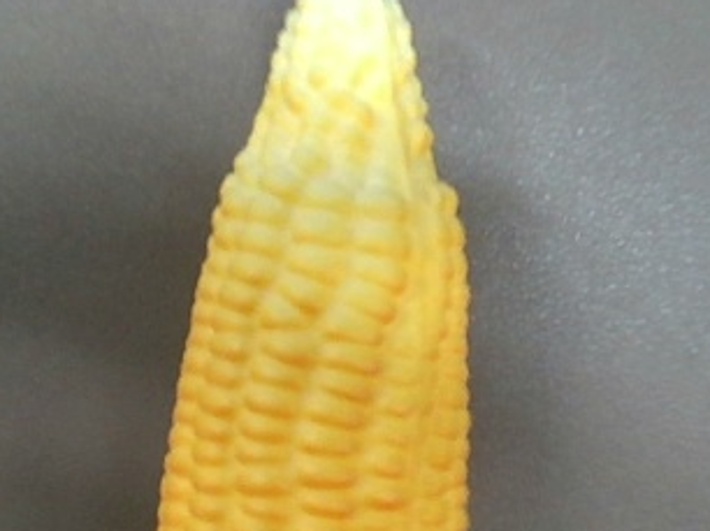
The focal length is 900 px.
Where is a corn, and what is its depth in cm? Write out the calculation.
Position in the image: (314, 471)
Opposite edges: (173, 430), (465, 448)
Span in pixels = √((465 - 173)² + (448 - 430)²) = 293 px
True span ≈ 4.1 cm
Depth = focal length × true span / span in pixels = 900 × 4.1 / 293 = 12.6 cm
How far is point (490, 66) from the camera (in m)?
0.144
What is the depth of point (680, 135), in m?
0.144
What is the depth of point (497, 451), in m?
0.153
